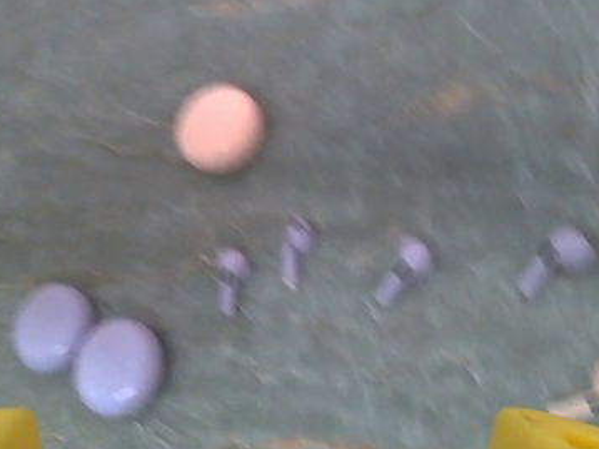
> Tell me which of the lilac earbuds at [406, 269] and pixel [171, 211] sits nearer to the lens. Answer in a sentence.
It's the lilac earbuds at [406, 269].
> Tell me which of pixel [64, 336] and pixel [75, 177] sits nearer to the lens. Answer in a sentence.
It's pixel [64, 336].
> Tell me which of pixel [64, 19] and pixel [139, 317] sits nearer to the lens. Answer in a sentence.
It's pixel [139, 317].
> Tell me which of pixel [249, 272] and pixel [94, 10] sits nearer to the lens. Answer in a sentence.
It's pixel [249, 272].
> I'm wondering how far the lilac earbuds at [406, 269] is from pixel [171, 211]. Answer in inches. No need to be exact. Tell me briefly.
Estimated: 6 inches.
